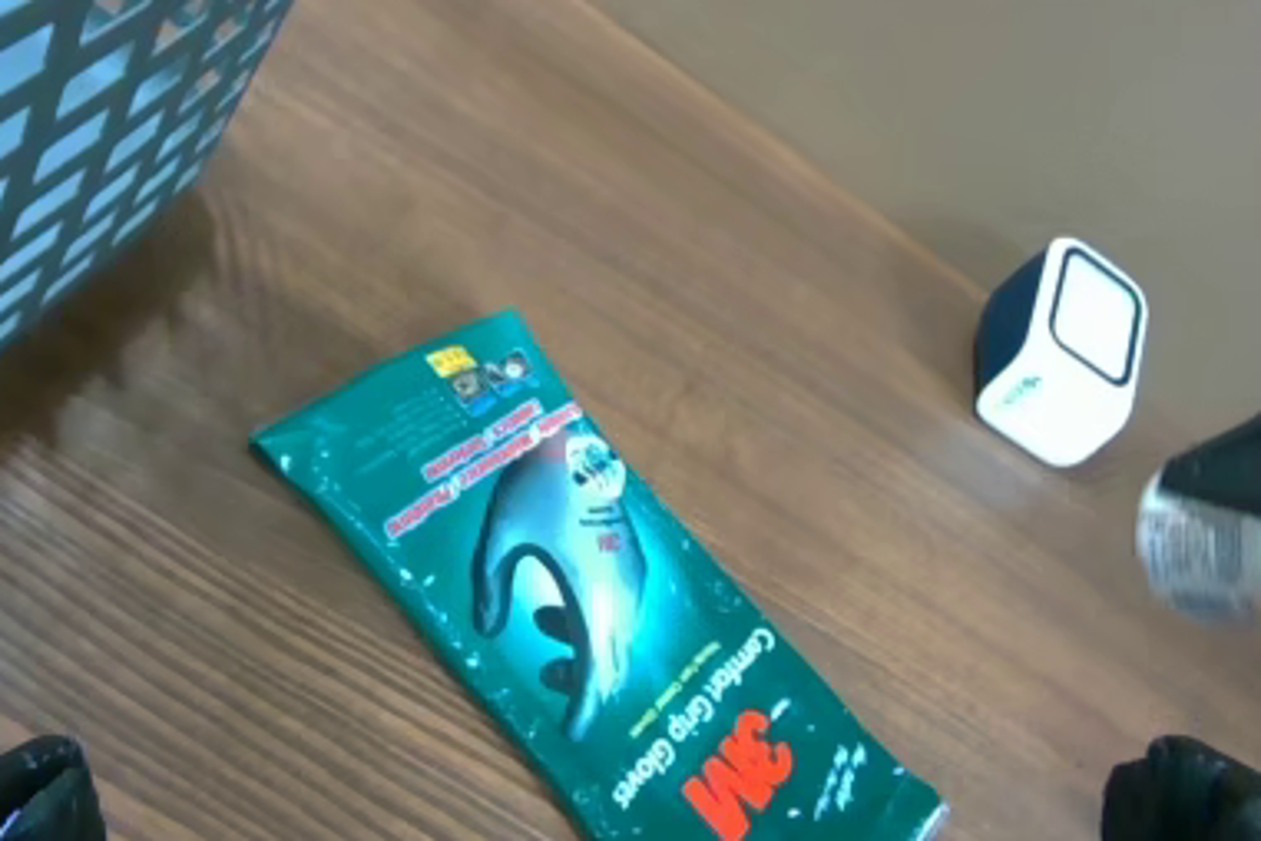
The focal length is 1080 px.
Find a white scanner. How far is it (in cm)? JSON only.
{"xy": [1064, 352], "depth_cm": 66.2}
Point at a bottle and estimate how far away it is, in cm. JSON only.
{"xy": [1242, 554], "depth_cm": 39.2}
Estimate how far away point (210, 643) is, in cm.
35.2
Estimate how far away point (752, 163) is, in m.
0.72
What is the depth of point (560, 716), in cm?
39.3
